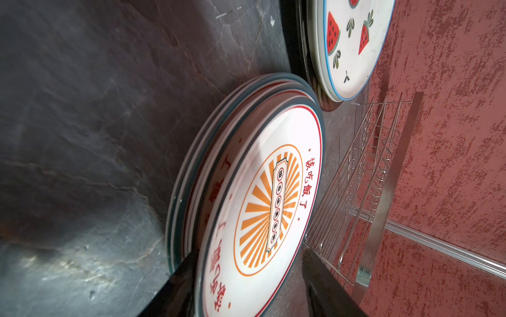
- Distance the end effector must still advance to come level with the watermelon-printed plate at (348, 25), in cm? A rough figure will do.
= 18
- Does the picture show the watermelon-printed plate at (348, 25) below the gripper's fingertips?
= no
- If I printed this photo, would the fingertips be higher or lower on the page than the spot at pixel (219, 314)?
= higher
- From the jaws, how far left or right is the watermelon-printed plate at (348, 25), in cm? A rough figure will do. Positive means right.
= 11
